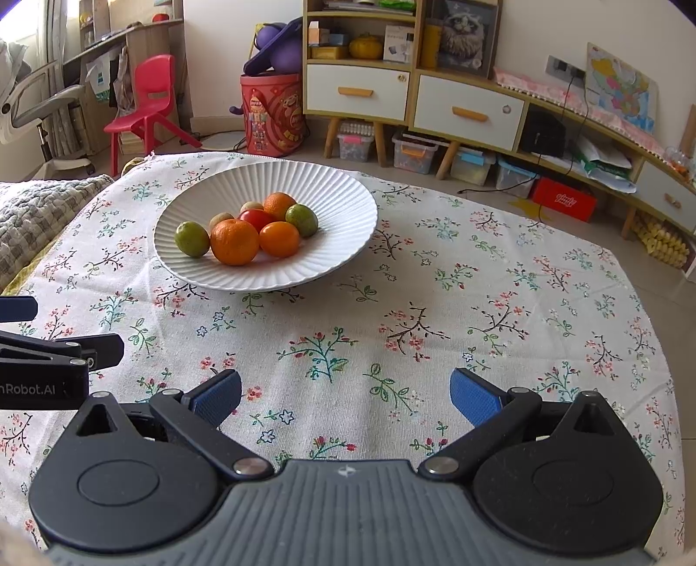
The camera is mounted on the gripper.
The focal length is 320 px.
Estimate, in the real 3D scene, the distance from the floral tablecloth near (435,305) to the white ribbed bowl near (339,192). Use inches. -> About 6.0 inches.
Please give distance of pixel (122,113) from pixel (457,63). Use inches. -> About 60.0 inches.
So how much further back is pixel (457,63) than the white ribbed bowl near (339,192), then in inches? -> About 24.5 inches.
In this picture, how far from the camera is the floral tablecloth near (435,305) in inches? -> About 10.6 inches.
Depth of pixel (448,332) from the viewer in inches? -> About 9.8 inches.
